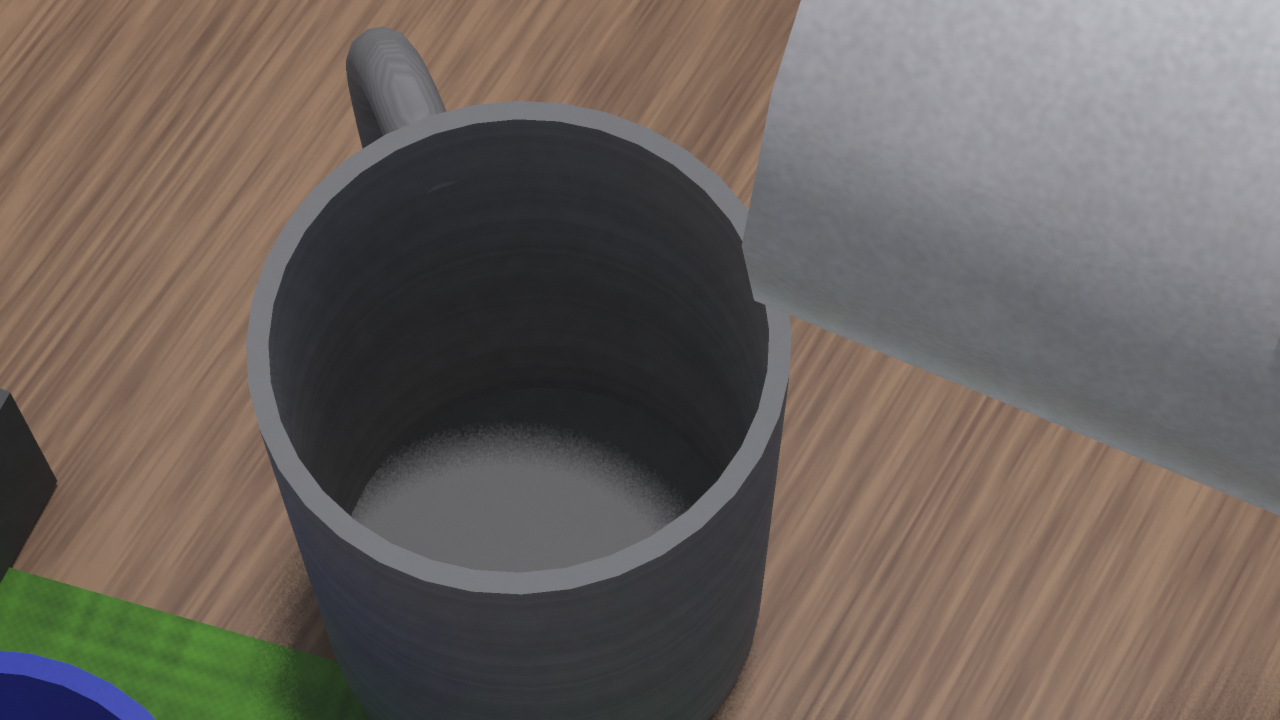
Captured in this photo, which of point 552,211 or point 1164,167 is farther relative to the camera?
point 552,211

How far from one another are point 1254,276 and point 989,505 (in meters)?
0.281

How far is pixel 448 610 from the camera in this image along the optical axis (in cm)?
34.8

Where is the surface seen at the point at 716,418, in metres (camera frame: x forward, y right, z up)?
(0.424, 0.012, -0.009)

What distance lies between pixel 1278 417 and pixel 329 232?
0.691 feet

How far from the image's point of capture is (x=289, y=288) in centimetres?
36.4

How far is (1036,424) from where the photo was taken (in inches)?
17.91

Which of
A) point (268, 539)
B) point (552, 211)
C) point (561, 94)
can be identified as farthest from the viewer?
point (561, 94)

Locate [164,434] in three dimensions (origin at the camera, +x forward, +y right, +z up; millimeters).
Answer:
(454, -82, -13)

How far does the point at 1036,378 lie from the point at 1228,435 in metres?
0.015

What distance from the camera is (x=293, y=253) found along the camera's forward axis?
0.360 m

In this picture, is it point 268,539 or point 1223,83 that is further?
point 268,539

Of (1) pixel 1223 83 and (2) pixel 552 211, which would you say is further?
(2) pixel 552 211

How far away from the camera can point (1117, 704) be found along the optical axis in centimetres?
43.4

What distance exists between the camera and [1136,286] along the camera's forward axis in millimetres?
175

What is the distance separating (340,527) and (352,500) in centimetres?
9.7

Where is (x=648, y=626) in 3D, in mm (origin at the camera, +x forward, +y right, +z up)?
(364, 1, -37)

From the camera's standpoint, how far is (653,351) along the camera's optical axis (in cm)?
42.5

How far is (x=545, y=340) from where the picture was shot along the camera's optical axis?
17.11 inches

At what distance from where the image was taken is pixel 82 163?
477mm

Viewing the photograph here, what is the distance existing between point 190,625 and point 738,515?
0.123 meters

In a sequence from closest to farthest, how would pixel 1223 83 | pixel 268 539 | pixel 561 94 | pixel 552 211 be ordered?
pixel 1223 83
pixel 552 211
pixel 268 539
pixel 561 94
